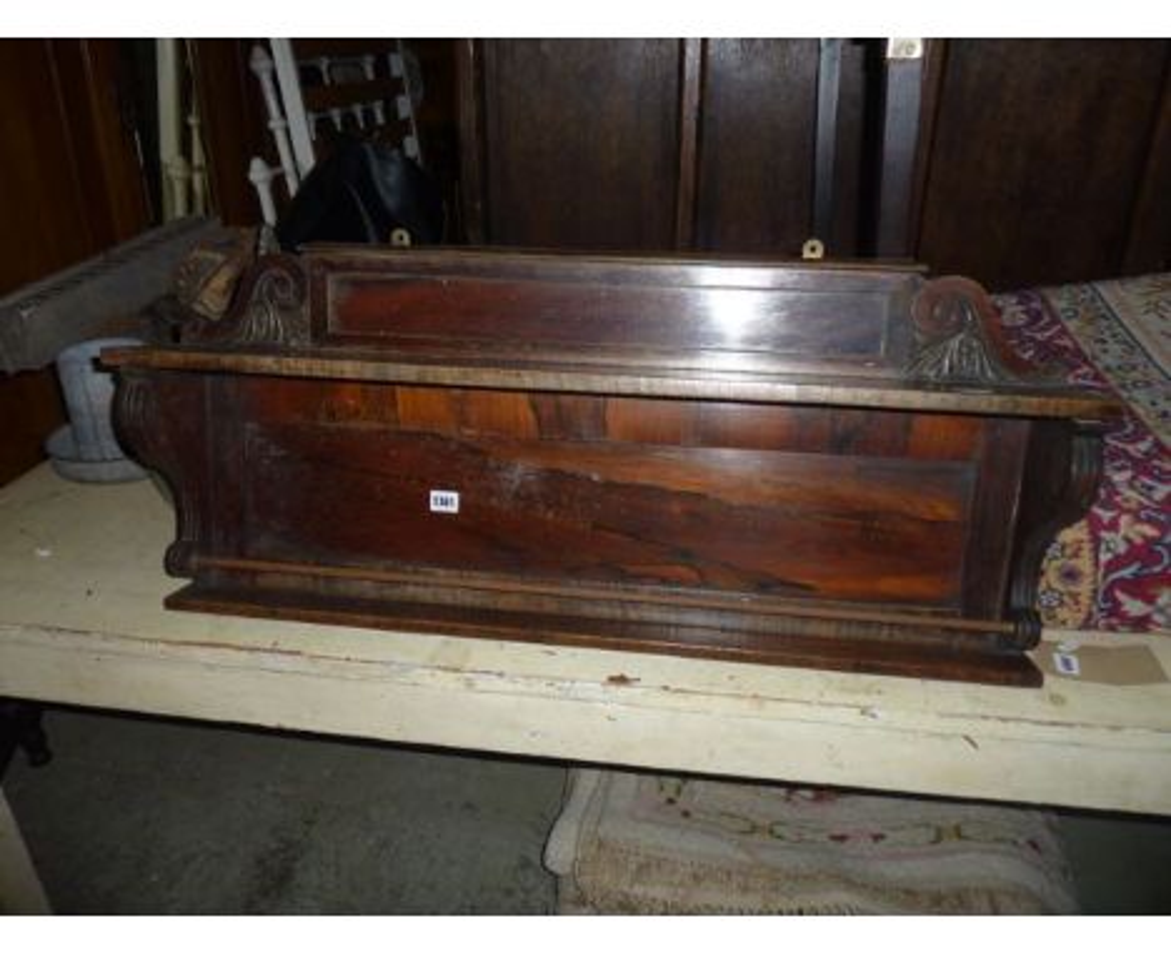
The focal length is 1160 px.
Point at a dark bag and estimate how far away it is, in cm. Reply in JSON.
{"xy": [364, 198], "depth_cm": 208.4}
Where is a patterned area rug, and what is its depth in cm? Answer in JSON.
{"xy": [796, 852], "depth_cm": 151.3}
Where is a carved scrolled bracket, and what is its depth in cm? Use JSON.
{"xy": [161, 461], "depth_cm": 136.3}
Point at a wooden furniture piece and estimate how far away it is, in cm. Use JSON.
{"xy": [616, 459], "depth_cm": 129.1}
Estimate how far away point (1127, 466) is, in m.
1.424
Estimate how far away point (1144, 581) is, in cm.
134.7
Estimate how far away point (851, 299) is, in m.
1.197
